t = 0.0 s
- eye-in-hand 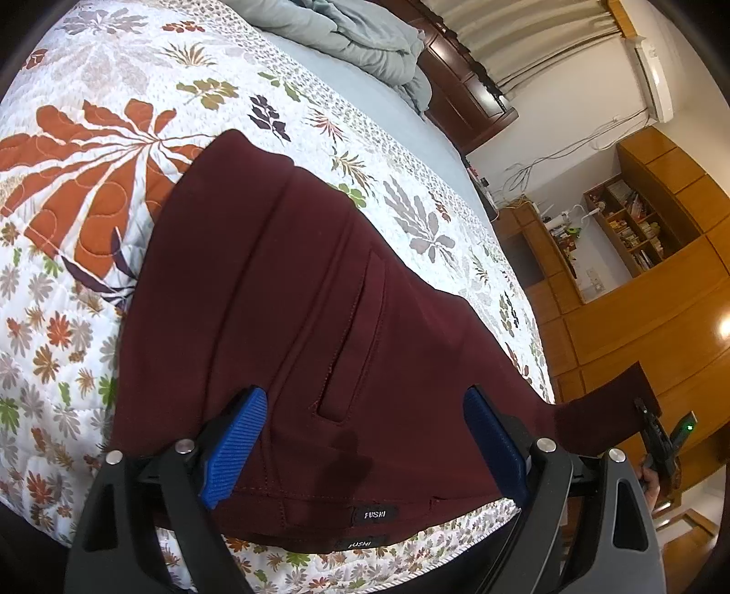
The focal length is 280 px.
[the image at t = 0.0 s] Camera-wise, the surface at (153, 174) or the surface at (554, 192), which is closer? the surface at (153, 174)
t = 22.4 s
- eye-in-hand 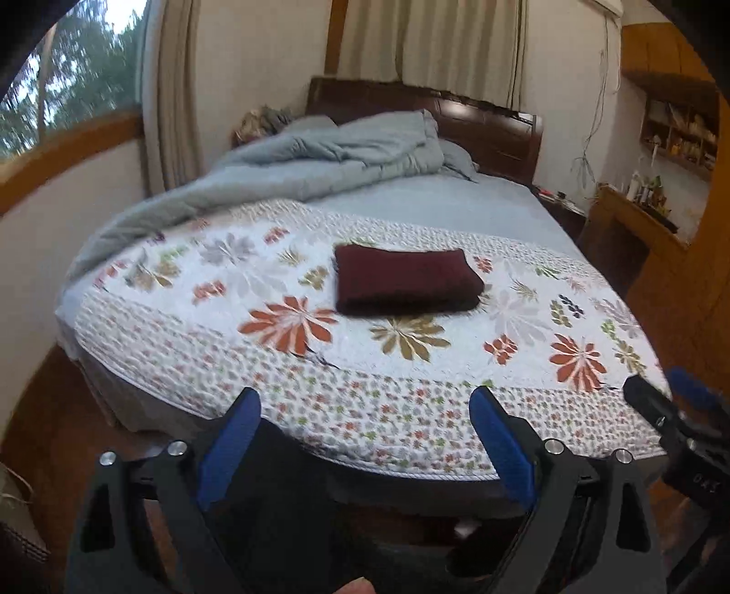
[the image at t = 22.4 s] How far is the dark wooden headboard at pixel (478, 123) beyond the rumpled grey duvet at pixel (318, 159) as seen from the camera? 442 mm
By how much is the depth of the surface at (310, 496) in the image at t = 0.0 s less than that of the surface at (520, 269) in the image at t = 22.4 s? 624 mm
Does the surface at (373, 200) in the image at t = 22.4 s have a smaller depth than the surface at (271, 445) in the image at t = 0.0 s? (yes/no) no
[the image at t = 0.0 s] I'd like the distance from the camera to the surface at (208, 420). 90 mm
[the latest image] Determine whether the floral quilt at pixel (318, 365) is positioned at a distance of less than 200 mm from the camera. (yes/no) no
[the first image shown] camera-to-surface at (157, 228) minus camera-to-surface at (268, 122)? -154 mm
